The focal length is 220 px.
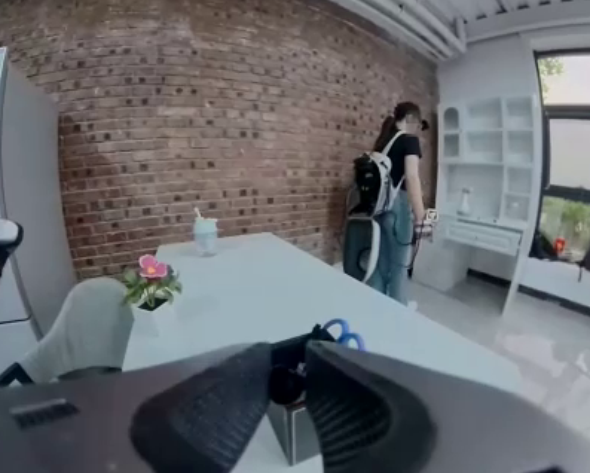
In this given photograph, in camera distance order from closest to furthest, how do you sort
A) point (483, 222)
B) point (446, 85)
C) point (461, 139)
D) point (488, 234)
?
point (488, 234)
point (483, 222)
point (461, 139)
point (446, 85)

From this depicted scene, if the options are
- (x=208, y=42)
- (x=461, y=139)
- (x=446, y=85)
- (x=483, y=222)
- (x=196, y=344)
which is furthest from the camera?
(x=446, y=85)

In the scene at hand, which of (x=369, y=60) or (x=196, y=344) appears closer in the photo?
(x=196, y=344)

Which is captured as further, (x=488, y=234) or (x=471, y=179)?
(x=471, y=179)

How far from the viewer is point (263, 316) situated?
502 millimetres

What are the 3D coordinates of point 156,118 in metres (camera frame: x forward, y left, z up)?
(0.989, 0.730, 0.624)

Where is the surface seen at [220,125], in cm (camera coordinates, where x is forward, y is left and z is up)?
(116.8, 42.4, 63.4)

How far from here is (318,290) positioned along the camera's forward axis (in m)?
0.621

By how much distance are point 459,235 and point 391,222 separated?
0.741 meters

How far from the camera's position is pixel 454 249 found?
1.906 meters

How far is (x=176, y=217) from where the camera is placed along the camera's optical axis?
1.164m

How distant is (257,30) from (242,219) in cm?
123.4

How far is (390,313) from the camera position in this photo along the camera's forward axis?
19.78 inches

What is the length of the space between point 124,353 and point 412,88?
2891mm

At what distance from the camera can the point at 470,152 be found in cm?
186.4

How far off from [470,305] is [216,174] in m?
2.341

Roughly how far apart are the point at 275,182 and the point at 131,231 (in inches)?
35.58

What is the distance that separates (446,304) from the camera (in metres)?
1.808

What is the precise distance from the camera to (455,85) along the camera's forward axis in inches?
77.45

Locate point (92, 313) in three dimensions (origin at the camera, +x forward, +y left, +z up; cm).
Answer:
(50.2, 58.5, -22.7)

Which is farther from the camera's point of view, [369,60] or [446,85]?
[446,85]

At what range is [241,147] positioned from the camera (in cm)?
126.0

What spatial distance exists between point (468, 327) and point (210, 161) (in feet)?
7.182
